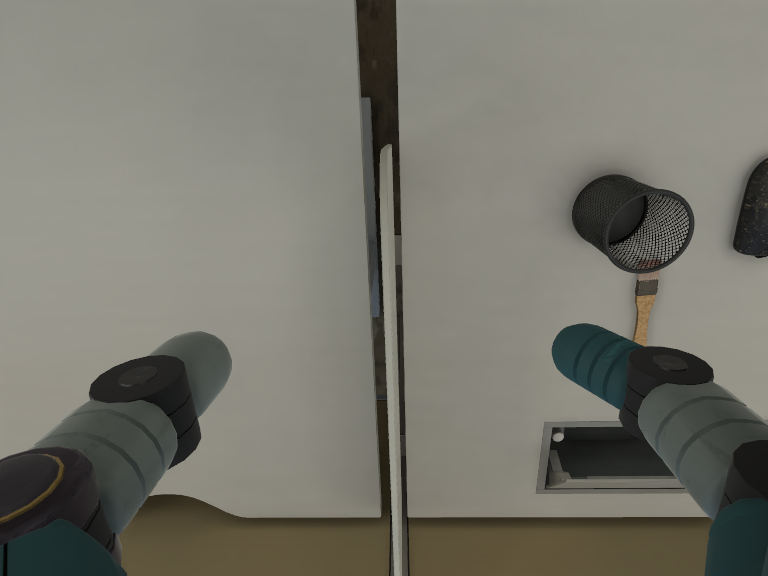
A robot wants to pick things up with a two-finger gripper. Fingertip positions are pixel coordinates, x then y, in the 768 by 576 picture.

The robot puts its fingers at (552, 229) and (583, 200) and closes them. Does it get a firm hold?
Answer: No

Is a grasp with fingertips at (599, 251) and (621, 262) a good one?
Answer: No

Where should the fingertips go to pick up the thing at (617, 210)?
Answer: [[602, 268], [618, 246]]

